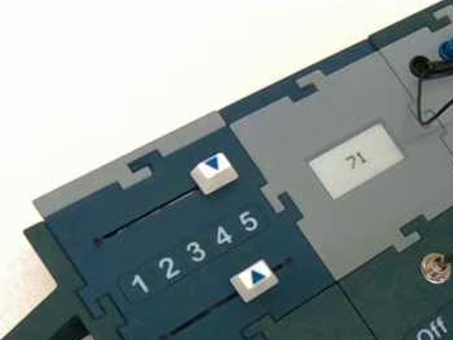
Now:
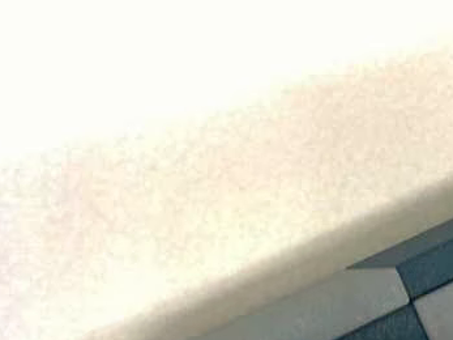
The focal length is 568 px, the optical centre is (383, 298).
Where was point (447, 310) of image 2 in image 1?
[248, 128]
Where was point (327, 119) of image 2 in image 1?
[199, 92]
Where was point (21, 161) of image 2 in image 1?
[20, 133]
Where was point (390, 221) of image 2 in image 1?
hidden
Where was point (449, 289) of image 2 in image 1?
[247, 118]
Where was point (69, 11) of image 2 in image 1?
[41, 53]
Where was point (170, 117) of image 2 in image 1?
[105, 101]
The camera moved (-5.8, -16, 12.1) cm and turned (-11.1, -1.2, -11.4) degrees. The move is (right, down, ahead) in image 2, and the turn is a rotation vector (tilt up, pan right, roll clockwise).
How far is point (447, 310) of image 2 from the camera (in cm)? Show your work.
In image 1: (248, 128)
Lens distortion: small
Corrected for the turn = (248, 128) rotated by (11.1, 1.2, 11.4) degrees = (300, -24)
Parallax in y = -24 - 310 = -334 px
Pixels from centre = -24 - 298 = -322 px
Depth = (focal length * move down - pixels from centre * move ahead) / parallax = (568 * (-16) - (-322) * 12.1) / (-334) = (-9088 - (-3896.2)) / (-334) = -5191.8 / (-334) = 15.5 cm
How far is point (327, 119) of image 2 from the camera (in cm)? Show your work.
In image 1: (199, 92)
Lens distortion: small
Corrected for the turn = (199, 92) rotated by (11.1, 1.2, 11.4) degrees = (254, -77)
Parallax in y = -77 - 119 = -196 px
Pixels from centre = -77 - 298 = -375 px
Depth = (focal length * move down - pixels from centre * move ahead) / parallax = (568 * (-16) - (-375) * 12.1) / (-196) = (-9088 - (-4537.5)) / (-196) = -4550.5 / (-196) = 23.2 cm
